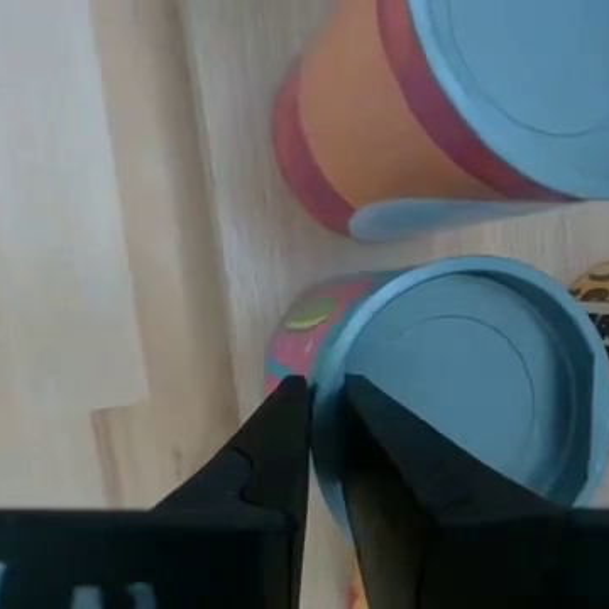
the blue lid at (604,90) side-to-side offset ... 4 cm right
